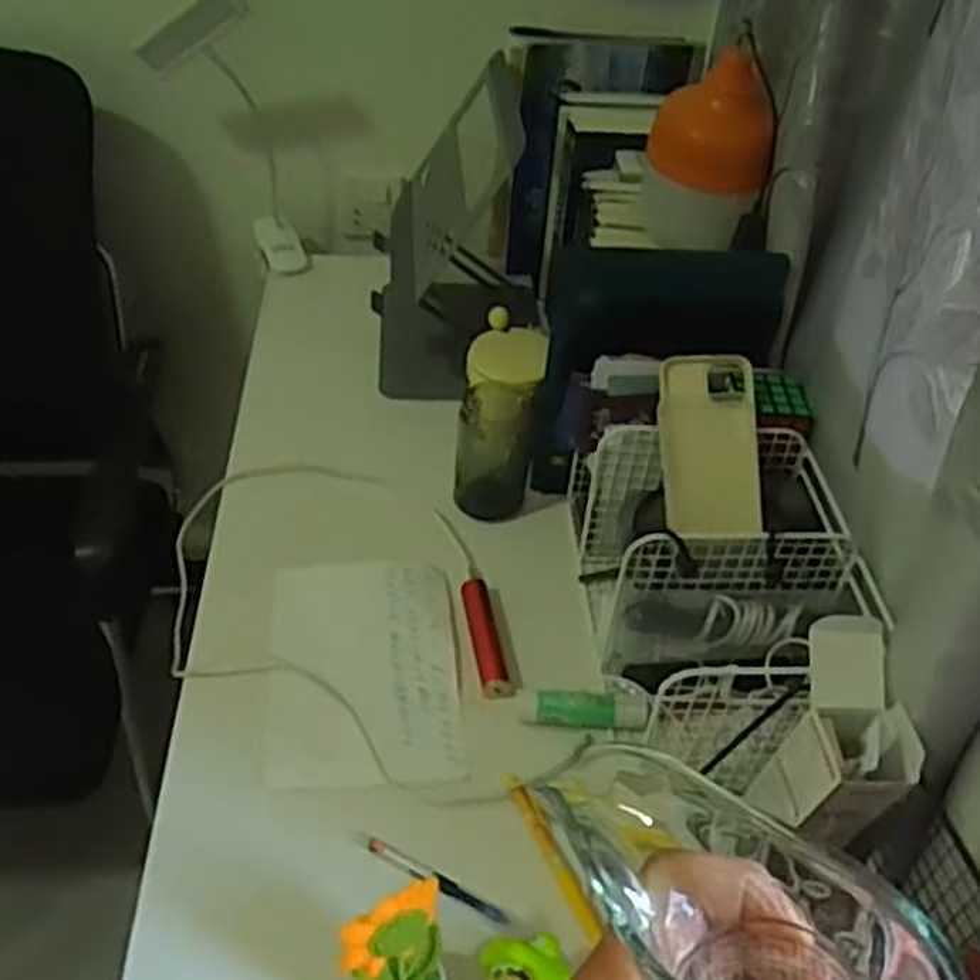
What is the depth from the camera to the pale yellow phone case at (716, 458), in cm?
75.8
